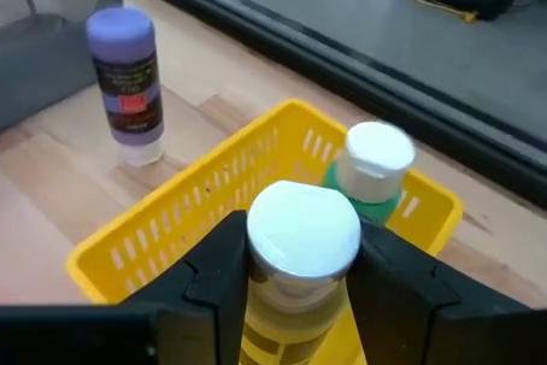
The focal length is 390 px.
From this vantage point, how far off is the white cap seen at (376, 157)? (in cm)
14.9 cm
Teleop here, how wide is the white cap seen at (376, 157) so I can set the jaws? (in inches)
1.0 in
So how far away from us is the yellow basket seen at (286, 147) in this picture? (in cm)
24.6 cm
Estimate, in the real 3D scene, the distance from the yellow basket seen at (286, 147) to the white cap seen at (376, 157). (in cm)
10.0 cm
